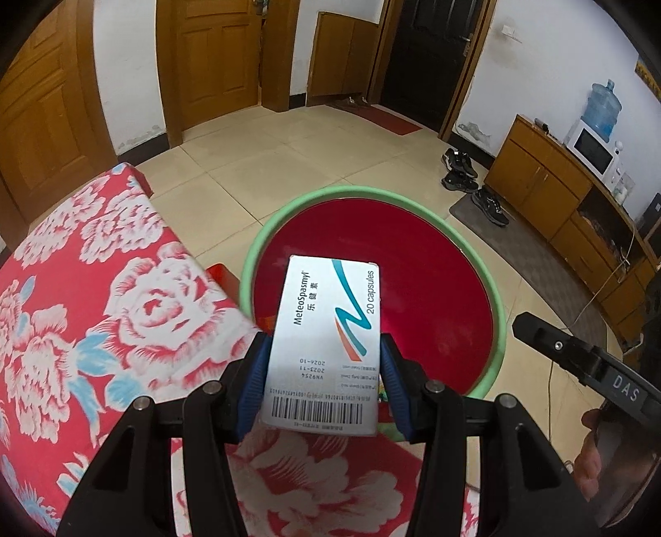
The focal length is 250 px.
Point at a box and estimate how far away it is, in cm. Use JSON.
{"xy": [322, 377], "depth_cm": 10.1}
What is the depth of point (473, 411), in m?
0.07
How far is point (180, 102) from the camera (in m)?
1.24
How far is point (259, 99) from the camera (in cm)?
174.5
